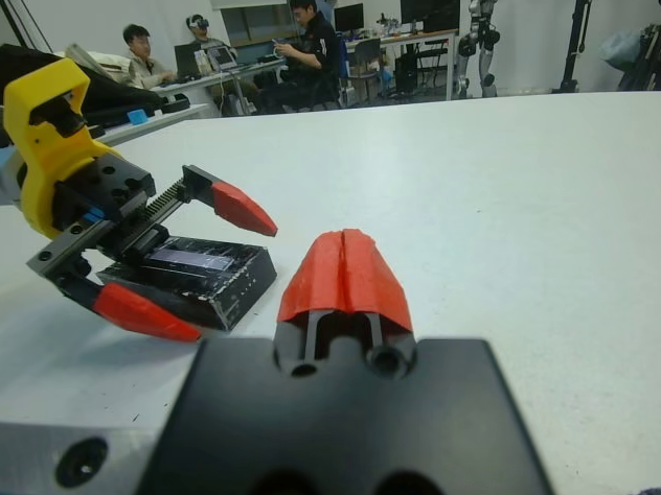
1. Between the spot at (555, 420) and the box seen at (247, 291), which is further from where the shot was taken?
The box seen at (247, 291).
